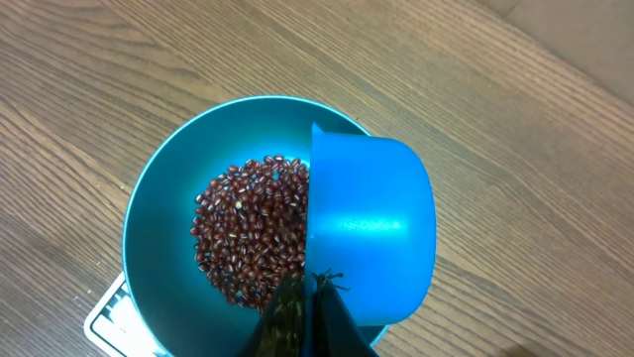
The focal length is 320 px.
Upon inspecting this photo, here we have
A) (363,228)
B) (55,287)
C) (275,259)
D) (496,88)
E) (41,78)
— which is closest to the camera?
(363,228)

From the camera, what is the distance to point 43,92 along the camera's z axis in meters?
0.287

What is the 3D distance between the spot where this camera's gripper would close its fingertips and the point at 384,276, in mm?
26

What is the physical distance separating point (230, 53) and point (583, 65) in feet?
1.239

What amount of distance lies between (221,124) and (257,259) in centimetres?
9.8

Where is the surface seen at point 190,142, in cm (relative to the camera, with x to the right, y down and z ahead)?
(-7.8, -2.2, 20.2)

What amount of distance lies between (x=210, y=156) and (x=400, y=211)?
0.523 ft

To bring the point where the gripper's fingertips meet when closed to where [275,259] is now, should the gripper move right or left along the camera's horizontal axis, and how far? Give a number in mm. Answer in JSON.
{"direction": "left", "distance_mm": 28}

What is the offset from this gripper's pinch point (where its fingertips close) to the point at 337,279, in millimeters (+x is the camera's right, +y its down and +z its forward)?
(8, -2, 9)

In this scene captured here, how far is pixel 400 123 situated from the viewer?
318 millimetres

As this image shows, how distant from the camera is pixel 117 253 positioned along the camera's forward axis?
269 mm

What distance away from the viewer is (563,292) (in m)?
0.303

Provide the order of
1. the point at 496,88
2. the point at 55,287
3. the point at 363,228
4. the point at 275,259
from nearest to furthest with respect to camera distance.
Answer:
the point at 363,228
the point at 275,259
the point at 55,287
the point at 496,88

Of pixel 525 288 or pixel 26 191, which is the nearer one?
pixel 26 191

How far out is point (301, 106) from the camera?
0.673ft

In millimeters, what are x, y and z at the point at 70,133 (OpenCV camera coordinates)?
(-216, -39, 283)

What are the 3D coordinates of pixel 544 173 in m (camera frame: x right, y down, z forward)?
(0.234, -0.004, 0.324)

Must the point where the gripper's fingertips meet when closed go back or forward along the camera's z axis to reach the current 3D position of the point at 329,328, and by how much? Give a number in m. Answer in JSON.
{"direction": "back", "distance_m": 0.032}

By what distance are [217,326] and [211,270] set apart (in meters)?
0.040

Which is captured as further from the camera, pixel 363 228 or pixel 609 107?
pixel 609 107

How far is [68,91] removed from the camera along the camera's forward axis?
0.289 meters

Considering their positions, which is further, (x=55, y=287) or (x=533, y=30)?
(x=533, y=30)

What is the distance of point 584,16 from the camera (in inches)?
12.15

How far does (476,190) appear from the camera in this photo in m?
0.313

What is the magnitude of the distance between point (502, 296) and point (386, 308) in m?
0.248

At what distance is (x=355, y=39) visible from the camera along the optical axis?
331mm

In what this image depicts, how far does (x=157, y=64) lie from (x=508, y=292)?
0.394 m
